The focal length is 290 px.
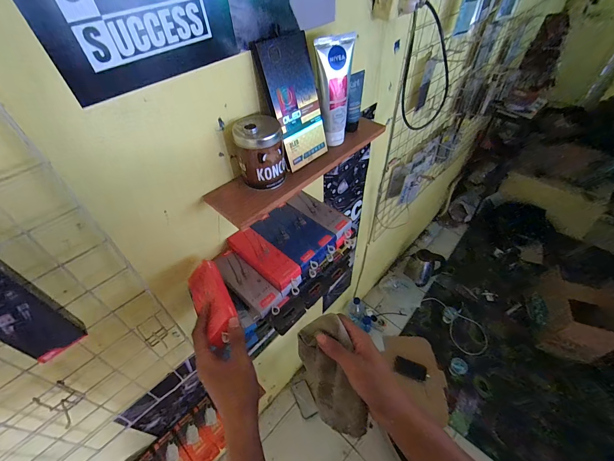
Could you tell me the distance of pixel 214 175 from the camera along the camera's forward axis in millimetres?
477

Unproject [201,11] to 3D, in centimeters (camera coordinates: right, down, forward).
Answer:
(-12.5, -26.0, 34.0)

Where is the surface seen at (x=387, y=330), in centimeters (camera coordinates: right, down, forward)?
(43.8, 54.4, 155.3)

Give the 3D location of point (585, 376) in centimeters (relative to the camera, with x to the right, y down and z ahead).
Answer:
(121.8, 63.7, 125.0)

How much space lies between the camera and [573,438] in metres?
1.171

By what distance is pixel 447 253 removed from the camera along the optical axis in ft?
6.948

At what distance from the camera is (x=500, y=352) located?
148.8cm

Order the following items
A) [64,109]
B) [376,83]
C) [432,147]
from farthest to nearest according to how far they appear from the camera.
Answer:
[432,147]
[376,83]
[64,109]

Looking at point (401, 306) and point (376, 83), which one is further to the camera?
point (401, 306)

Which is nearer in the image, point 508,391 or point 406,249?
point 508,391

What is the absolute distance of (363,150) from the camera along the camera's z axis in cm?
81.5

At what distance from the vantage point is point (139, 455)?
711 mm

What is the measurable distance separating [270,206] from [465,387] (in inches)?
58.14

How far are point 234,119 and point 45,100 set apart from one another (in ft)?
0.735

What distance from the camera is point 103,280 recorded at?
0.407 m

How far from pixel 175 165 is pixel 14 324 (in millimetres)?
254

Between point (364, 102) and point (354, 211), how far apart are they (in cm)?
36.8

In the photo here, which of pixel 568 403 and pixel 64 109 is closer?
pixel 64 109

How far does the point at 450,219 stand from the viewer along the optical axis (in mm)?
2154

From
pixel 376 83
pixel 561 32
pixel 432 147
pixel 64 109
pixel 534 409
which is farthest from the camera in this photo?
pixel 561 32

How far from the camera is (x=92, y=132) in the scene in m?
0.319

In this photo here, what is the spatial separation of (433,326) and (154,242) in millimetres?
1577

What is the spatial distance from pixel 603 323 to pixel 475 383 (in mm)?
707
